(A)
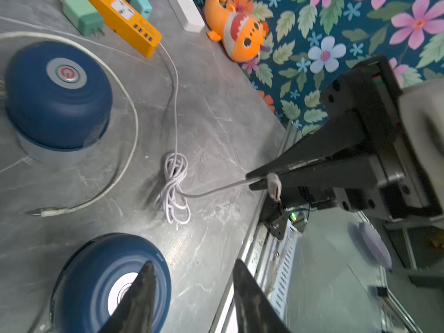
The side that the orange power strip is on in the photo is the left.
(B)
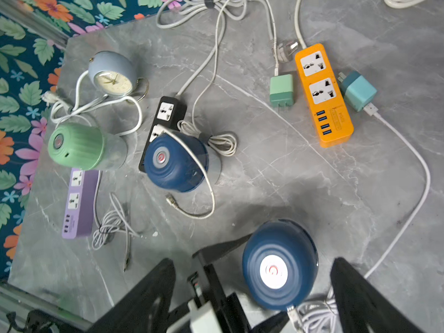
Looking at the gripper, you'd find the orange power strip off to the right in this shot.
